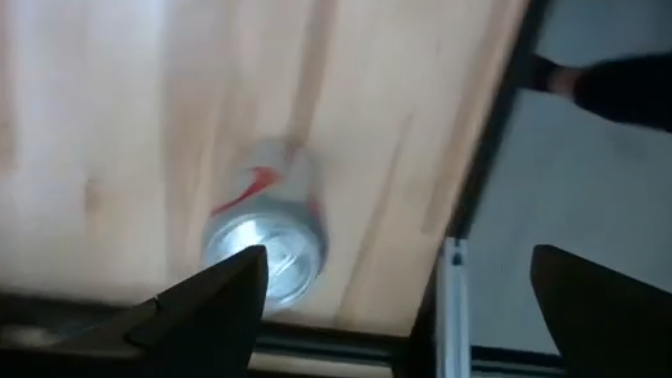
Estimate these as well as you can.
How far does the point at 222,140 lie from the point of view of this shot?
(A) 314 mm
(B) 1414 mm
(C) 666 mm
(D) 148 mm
A

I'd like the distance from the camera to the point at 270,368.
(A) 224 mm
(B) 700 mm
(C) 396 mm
C

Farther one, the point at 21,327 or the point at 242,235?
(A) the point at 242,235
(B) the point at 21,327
B

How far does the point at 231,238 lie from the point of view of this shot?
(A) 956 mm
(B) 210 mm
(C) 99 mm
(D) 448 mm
B

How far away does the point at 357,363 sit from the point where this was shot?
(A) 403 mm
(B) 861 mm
A

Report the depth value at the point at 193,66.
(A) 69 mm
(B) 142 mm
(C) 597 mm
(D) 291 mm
D

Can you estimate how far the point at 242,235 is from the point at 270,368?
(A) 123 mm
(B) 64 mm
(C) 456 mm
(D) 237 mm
D

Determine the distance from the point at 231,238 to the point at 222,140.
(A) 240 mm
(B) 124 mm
B

